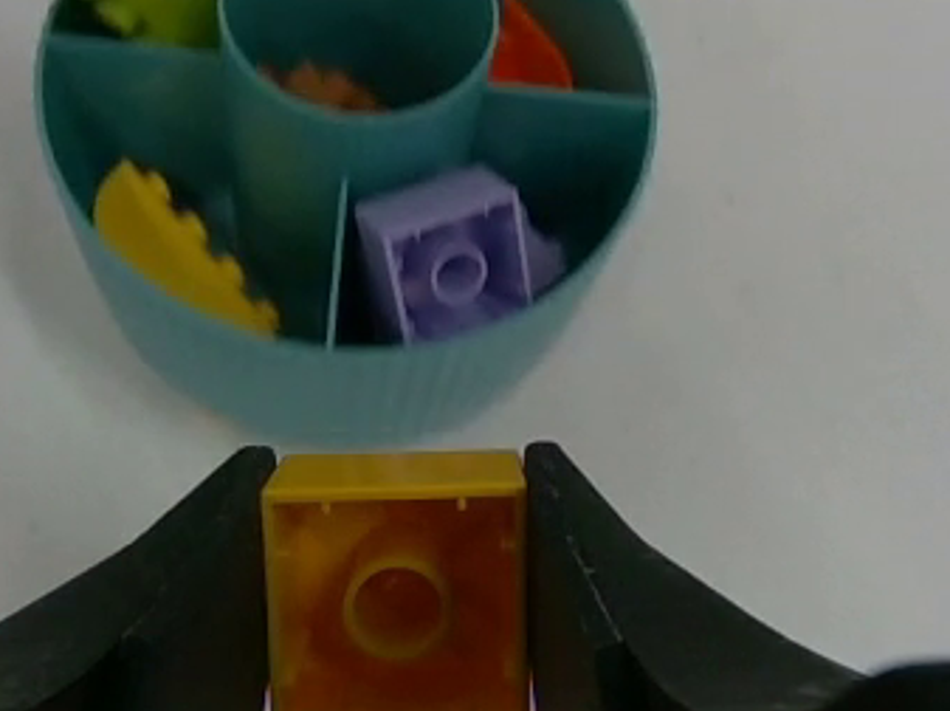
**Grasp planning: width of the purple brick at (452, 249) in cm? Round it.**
4

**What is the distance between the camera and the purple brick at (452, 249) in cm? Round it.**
24

